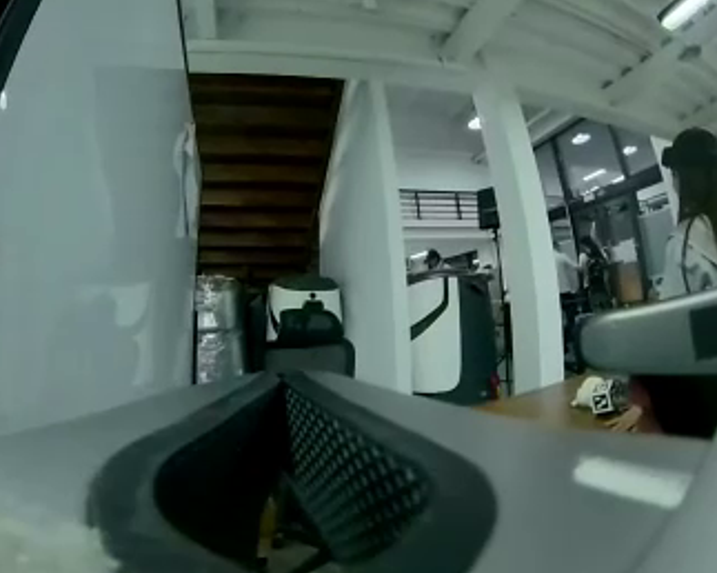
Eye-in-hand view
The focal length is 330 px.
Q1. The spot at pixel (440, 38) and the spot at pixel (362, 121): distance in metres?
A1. approximately 0.82 m

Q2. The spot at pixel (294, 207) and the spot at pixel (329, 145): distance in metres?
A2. approximately 0.69 m

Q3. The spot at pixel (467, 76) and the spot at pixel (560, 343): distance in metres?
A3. approximately 1.80 m

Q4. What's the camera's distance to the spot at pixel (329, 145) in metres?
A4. approximately 2.53 m

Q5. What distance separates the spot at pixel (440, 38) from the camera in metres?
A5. approximately 1.96 m

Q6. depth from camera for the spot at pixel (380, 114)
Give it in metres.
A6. approximately 2.01 m

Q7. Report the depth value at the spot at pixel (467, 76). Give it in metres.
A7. approximately 2.03 m

